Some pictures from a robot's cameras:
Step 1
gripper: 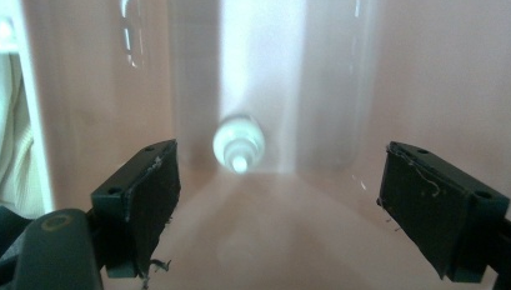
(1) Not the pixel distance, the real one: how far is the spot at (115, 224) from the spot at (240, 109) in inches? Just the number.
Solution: 6
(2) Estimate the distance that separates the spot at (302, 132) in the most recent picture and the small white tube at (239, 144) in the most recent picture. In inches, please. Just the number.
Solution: 3
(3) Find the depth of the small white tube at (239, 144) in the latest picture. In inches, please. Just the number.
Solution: 6
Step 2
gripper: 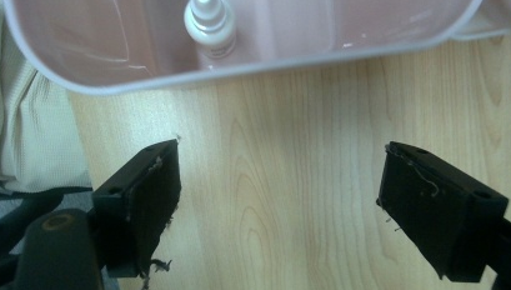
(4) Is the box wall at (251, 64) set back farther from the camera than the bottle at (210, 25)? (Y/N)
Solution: Y
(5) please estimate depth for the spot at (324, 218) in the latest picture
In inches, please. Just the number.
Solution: 10
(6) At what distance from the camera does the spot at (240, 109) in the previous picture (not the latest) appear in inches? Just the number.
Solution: 8
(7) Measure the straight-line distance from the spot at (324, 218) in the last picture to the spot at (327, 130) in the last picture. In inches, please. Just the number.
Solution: 3
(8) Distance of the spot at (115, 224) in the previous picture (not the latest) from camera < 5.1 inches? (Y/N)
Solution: Y
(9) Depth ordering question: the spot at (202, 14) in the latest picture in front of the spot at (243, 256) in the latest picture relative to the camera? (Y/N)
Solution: Y
